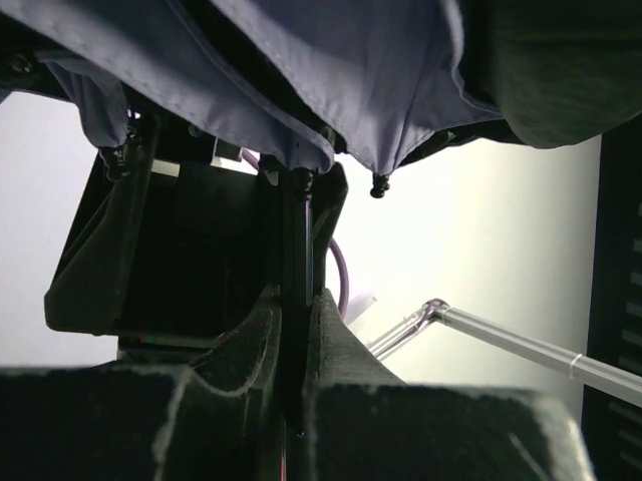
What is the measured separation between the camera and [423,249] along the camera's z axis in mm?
983

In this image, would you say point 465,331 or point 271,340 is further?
point 465,331

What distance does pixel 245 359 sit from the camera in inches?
3.28

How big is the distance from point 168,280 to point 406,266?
2.730 feet

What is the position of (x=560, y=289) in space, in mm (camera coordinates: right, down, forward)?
(801, 163, 1438)

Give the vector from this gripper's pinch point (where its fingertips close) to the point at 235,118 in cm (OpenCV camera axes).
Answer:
(-1.5, -4.7, -4.6)

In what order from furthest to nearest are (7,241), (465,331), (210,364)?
(465,331), (7,241), (210,364)

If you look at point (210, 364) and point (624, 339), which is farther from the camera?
point (624, 339)

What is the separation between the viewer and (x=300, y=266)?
0.401 ft

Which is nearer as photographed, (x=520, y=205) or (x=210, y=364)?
(x=210, y=364)

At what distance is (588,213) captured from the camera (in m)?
1.45

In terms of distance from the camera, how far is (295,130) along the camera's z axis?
0.340 ft

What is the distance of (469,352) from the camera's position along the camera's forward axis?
1.19m

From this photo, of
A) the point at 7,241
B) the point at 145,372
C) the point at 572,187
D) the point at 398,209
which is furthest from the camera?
the point at 572,187

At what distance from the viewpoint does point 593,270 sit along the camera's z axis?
1.57m

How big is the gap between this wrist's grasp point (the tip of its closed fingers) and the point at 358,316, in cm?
76.8

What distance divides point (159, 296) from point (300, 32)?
0.12 m

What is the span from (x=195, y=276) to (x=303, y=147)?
0.09m

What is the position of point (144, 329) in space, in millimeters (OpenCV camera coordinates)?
(-62, 31, 152)

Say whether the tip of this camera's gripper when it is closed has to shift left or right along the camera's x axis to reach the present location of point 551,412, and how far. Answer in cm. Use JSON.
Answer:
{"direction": "right", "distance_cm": 2.3}

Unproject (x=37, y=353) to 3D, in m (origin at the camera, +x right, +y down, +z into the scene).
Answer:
(-0.367, 0.146, 0.555)

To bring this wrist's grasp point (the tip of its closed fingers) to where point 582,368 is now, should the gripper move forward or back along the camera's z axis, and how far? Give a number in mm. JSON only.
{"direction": "forward", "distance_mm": 537}

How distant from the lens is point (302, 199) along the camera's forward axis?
0.12 metres

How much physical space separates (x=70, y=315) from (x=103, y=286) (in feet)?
0.05

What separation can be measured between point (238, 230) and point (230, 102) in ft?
0.34

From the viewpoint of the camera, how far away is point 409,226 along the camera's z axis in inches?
36.93

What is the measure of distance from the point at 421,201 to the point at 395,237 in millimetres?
103
